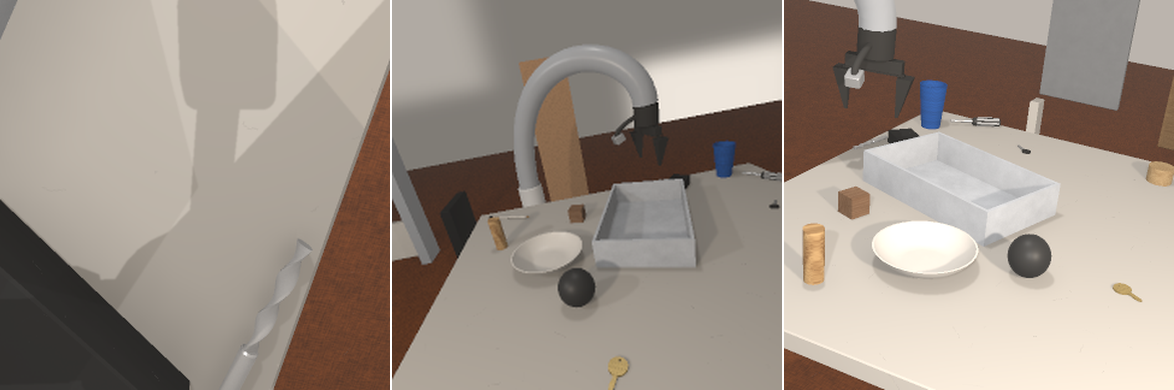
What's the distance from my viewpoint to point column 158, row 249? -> 19.3 cm
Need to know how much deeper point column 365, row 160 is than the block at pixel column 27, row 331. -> 61.5 cm
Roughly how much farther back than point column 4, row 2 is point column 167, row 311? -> 4.9 cm
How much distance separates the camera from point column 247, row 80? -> 16.4 cm
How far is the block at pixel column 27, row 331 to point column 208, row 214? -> 8.1 cm
